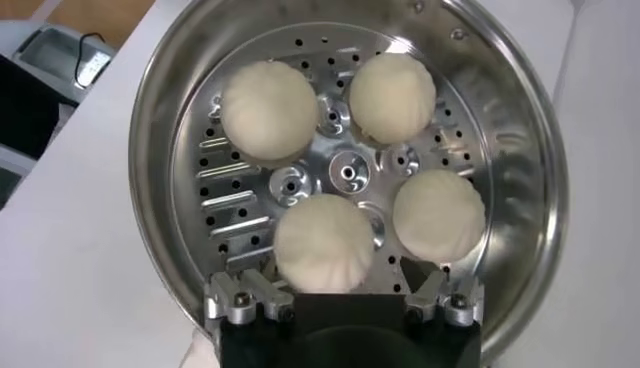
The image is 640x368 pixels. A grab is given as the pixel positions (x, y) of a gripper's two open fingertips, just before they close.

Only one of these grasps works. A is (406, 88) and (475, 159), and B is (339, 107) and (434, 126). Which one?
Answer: B

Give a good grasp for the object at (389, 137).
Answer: [[350, 67], [423, 139]]

